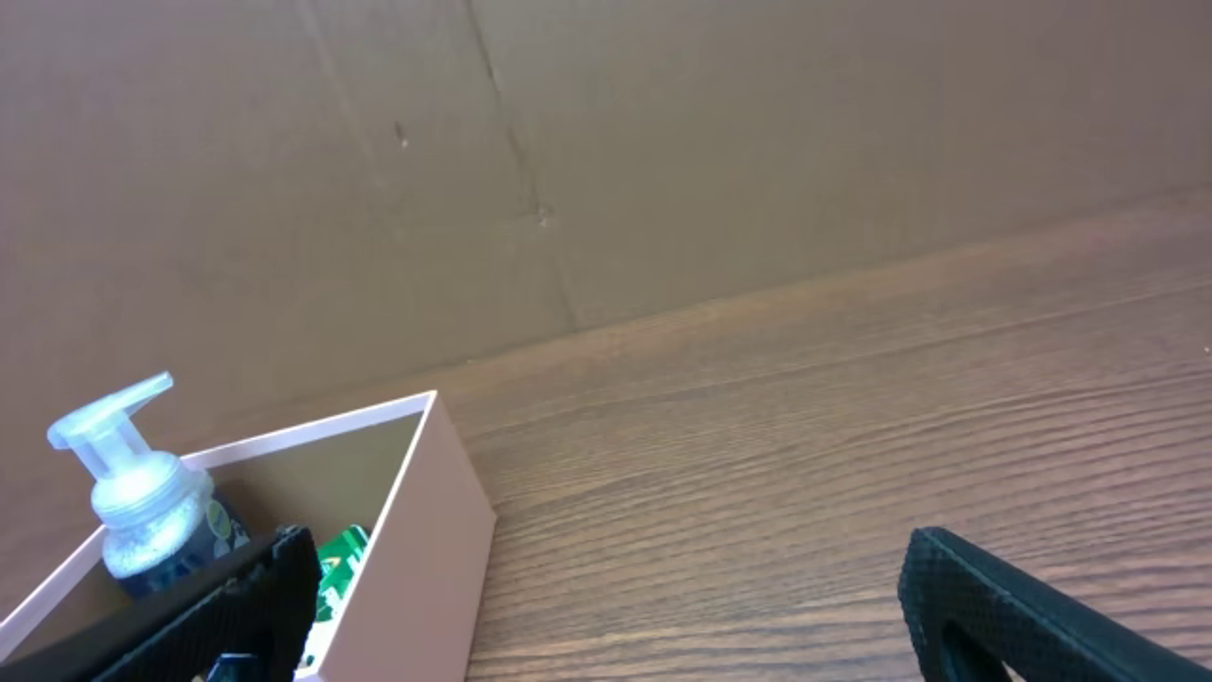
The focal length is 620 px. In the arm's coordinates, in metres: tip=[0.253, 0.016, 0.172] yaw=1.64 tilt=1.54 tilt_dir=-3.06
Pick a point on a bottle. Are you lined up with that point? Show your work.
Bottle: at (175, 529)
Where the gripper would land, going straight down: below the picture
Offset right in the picture ≈ -0.257 m
Offset up in the picture ≈ 0.168 m
Picture right, in the arm's axes = (cos(yaw), sin(yaw)) = (cos(1.64), sin(1.64)) = (-0.069, 0.998)
Picture up, in the arm's axes = (-sin(yaw), cos(yaw)) = (-0.998, -0.069)
Move = offset right × picture right + offset up × picture up = -0.257 × (-0.069, 0.998) + 0.168 × (-0.998, -0.069) = (-0.150, -0.268) m
Goal = tip + move = (0.253, 0.016) + (-0.150, -0.268) = (0.103, -0.252) m
Length of the move = √((-0.150)² + (-0.268)²) = 0.307 m
Lined up (within 0.02 m)? 0.307 ≥ 0.02, so no
